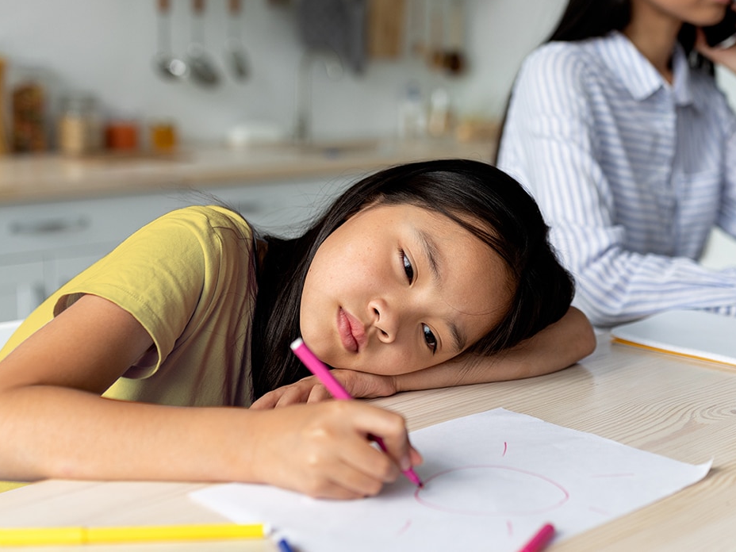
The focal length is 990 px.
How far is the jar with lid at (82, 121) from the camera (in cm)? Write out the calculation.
Endpoints: (79, 94), (79, 155)
Physical size ≈ 18.0 cm
Size in the image = 155 - 94 = 61 px
Depth = focal length × physical size / size in the image = 990 × 18.0 / 61 = 292.1 cm
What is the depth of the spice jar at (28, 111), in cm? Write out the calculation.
Endpoints: (28, 79), (29, 152)
Physical size ≈ 21.2 cm
Size in the image = √((29 - 28)² + (152 - 79)²) = 73 px
Depth = focal length × physical size / size in the image = 990 × 21.2 / 73 = 287.5 cm
